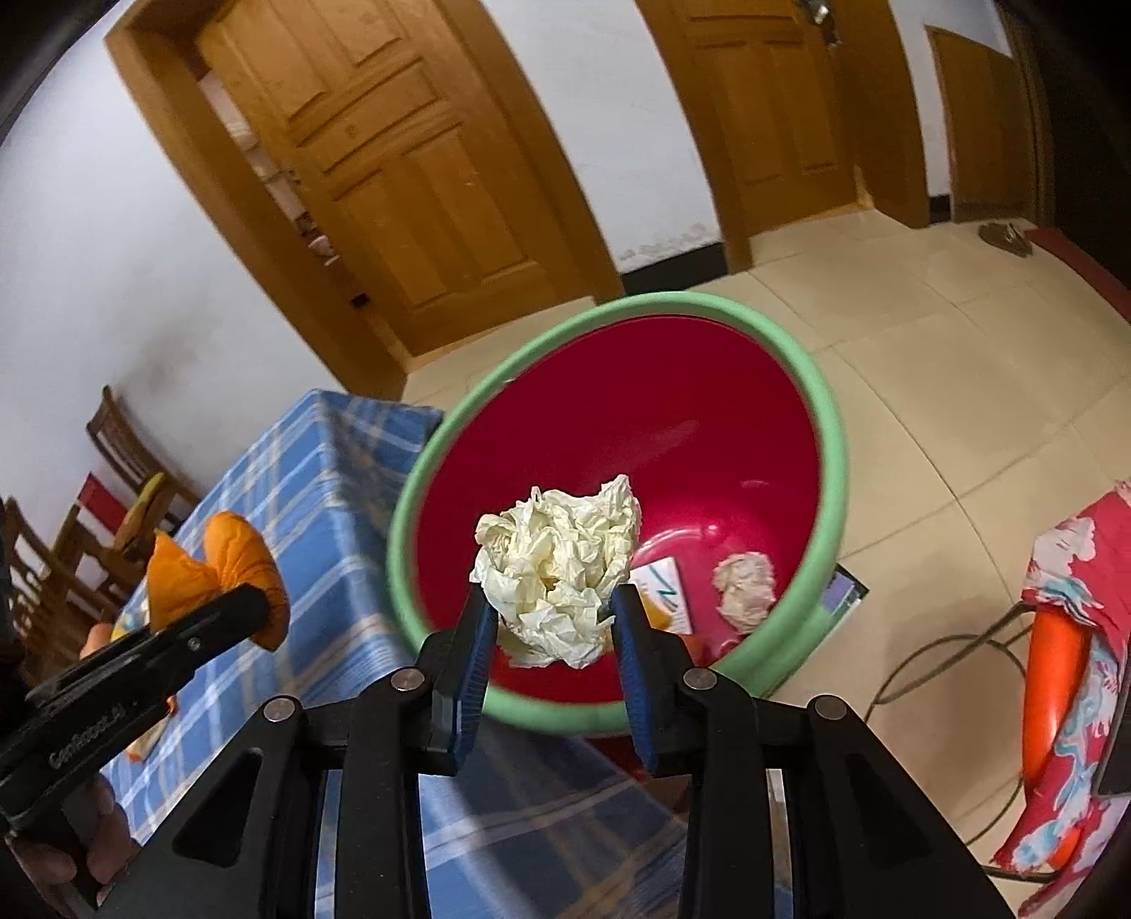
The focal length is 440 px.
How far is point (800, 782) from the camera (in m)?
0.054
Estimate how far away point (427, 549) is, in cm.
25.1
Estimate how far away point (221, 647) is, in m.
0.112
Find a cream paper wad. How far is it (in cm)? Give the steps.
Location: (559, 573)
Endpoints: (472, 569), (628, 572)
Span in pixels = √((628 − 472)² + (572 − 569)²) = 156 px
Actual span ≈ 4.3 cm
Distance from the camera = focal length × actual span ÷ span in pixels = 440 × 4.3 ÷ 156 = 12.1 cm
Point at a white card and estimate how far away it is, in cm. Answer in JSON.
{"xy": [665, 591], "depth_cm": 38.7}
